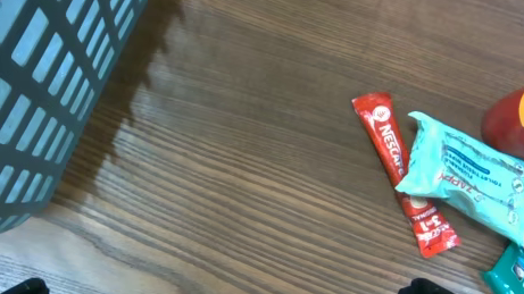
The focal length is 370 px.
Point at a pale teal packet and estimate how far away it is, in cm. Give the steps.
Pixel: (463, 173)
Edges: (453, 206), (481, 143)
Apparent size = sqrt((481 - 453)**2 + (206 - 143)**2) = 69 px
Physical size ~ 6.1 cm
Depth = focal length * physical size / apparent size = 370 * 6.1 / 69 = 32.7 cm
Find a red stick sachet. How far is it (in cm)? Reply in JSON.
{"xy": [438, 238], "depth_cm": 32.0}
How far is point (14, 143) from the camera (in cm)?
20.8
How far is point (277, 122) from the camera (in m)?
0.342
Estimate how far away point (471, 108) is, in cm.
35.4
